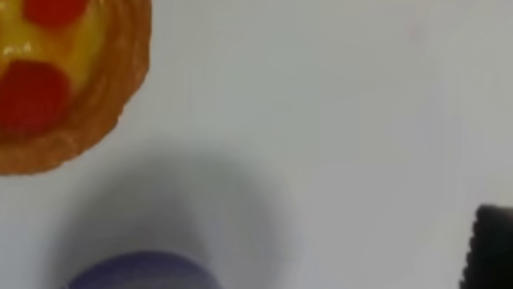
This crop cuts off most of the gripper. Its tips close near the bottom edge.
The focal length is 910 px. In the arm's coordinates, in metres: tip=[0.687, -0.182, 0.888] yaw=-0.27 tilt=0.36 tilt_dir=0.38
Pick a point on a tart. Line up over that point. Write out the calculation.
Tart: pixel (3, 28)
Spot straight below the gripper: (12, 101)
Offset right in the picture ≈ -0.001 m
Offset up in the picture ≈ 0.018 m
Picture right, in the arm's axes = (cos(yaw), sin(yaw)) = (cos(-0.27), sin(-0.27)) = (0.964, -0.267)
Picture up, in the arm's axes = (-sin(yaw), cos(yaw)) = (0.267, 0.964)
Move = offset right × picture right + offset up × picture up = -0.001 × (0.964, -0.267) + 0.018 × (0.267, 0.964) = (0.004, 0.018) m
Target = tip + move = (0.687, -0.182) + (0.004, 0.018) = (0.691, -0.164) m
Length of the move = √(0.004² + 0.018²) = 0.018 m
Already lined up (within 0.02 m)? 0.018 < 0.02, so yes
